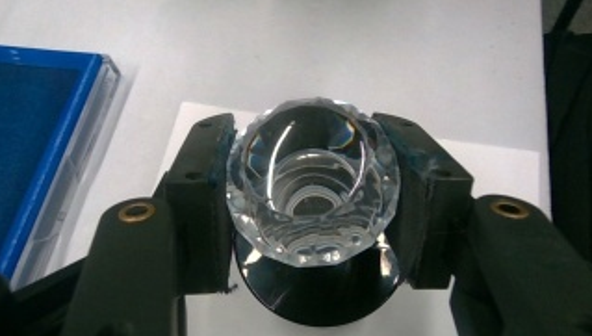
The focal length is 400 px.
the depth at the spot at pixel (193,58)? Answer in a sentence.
That's 7.5 inches.
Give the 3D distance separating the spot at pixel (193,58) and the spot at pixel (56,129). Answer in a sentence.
The distance is about 2.7 inches.
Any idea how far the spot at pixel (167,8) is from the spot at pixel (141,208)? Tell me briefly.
Close to 6.2 inches.
